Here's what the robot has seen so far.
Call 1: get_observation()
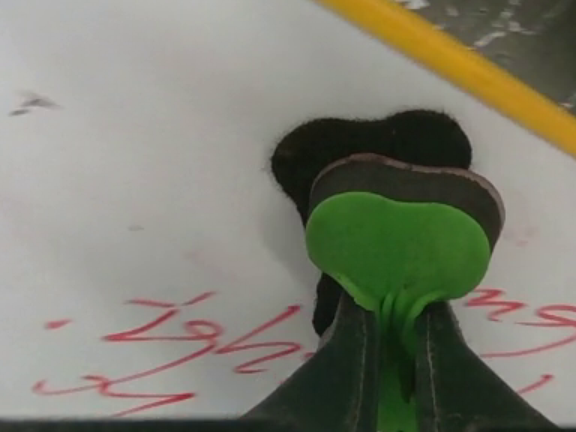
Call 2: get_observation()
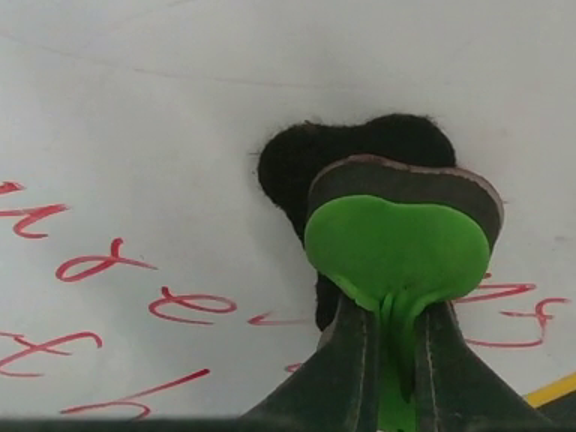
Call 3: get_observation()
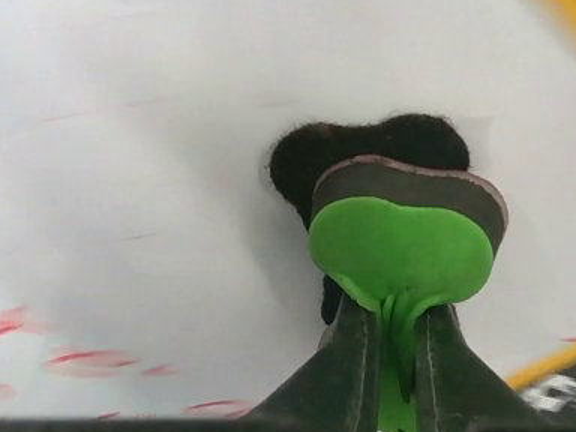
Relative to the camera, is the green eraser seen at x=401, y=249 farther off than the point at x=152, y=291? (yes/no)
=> no
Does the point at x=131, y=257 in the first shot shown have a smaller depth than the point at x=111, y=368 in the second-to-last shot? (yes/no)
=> yes
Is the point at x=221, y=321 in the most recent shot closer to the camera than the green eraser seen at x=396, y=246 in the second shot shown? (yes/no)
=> no
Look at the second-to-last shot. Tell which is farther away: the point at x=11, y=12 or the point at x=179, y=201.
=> the point at x=179, y=201
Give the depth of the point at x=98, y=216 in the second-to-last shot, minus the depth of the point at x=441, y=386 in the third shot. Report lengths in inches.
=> 2.6 inches
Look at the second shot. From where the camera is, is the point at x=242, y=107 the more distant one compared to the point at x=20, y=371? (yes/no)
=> no
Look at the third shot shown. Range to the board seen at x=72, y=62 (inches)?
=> 4.7 inches
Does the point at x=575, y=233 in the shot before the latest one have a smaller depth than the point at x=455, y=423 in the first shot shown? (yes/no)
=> no
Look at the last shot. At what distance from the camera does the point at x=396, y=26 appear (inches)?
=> 4.2 inches
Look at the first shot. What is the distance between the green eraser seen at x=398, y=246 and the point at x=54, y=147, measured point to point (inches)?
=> 2.7 inches
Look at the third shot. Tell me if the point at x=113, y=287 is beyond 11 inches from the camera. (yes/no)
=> no
